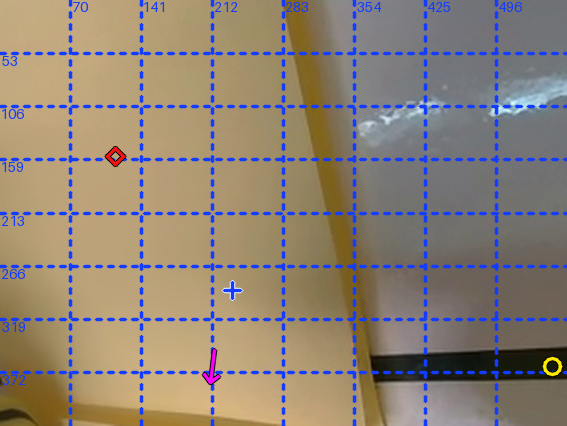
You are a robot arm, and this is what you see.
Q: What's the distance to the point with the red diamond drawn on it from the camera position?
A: 133 millimetres
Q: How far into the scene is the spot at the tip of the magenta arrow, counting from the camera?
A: 132 millimetres
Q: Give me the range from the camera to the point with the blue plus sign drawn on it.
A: 124 millimetres
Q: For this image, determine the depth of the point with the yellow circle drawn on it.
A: 95 millimetres
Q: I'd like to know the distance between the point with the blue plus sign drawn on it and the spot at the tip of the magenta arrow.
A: 19 millimetres
